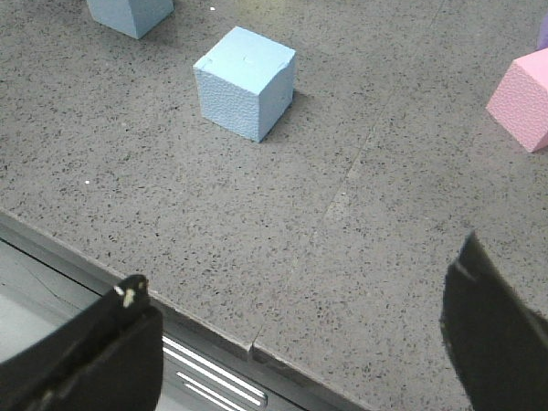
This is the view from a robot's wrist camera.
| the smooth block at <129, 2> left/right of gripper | left |
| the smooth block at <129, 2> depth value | 42.2 cm |
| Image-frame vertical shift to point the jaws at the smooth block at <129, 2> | up |
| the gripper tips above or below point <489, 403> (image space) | above |
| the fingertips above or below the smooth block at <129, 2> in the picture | below |
